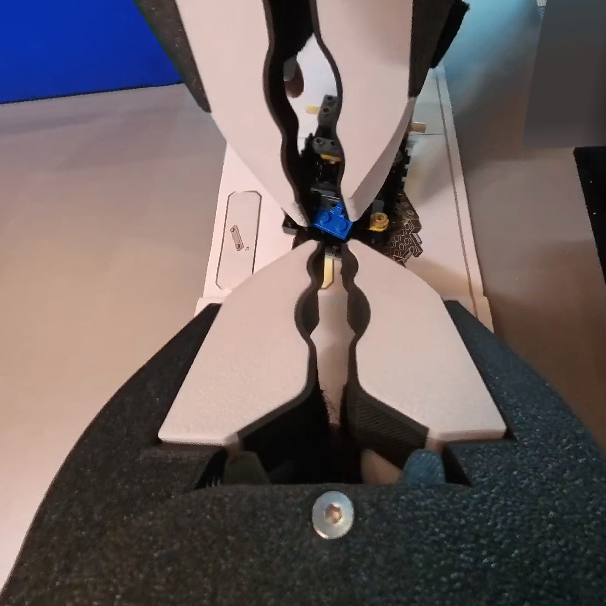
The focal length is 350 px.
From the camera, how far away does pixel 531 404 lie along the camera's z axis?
0.067 meters

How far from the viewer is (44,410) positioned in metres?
0.162

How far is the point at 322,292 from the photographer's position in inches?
6.33

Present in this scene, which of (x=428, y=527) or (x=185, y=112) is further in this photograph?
(x=185, y=112)

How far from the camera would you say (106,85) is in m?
0.213

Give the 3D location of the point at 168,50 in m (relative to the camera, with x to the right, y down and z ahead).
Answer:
(-0.040, -0.077, 0.105)

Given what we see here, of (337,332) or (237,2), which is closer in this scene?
(237,2)

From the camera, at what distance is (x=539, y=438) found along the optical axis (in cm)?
6.2

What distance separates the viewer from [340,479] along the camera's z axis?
138 mm

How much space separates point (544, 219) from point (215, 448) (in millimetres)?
178

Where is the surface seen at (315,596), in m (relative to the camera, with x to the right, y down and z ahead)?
(0.002, 0.035, 0.046)

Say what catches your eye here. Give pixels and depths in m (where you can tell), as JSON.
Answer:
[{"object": "model", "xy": [325, 143]}, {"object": "open instruction booklet", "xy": [241, 234], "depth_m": 0.176}, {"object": "pale table", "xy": [49, 257], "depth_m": 0.185}]

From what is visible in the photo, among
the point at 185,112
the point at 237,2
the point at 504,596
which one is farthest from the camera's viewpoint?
the point at 185,112

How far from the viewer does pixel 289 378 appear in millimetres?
77

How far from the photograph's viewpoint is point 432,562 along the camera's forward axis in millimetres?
47

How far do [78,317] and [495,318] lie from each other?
0.188m

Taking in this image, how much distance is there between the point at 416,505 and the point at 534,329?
0.422 ft
